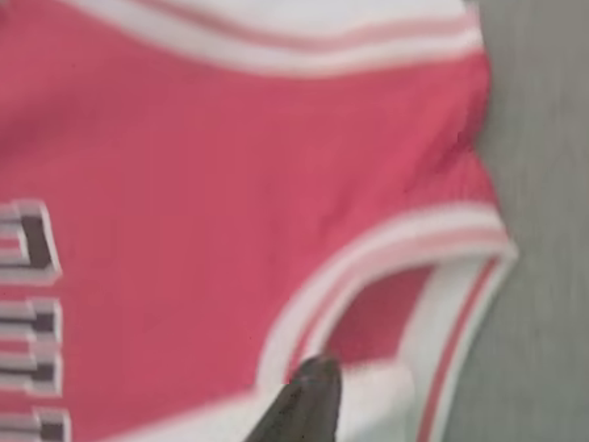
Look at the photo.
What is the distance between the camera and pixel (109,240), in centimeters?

23.4 centimeters

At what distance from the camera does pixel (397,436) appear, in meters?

0.185 meters

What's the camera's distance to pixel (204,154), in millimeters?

238 millimeters

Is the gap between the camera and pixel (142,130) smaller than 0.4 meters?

yep

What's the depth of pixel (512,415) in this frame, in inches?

7.5 inches

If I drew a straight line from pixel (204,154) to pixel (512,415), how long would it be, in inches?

5.3 inches

